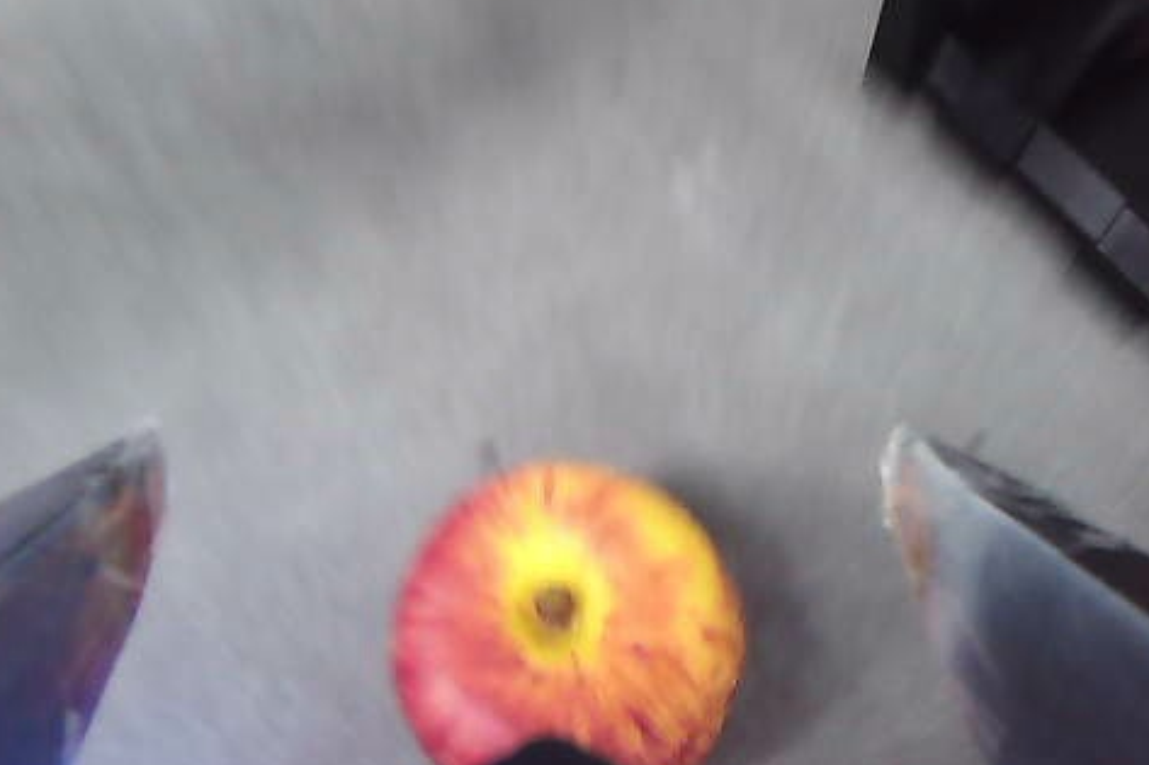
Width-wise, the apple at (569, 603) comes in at 2.6 in.
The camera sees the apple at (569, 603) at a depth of 8.2 in.
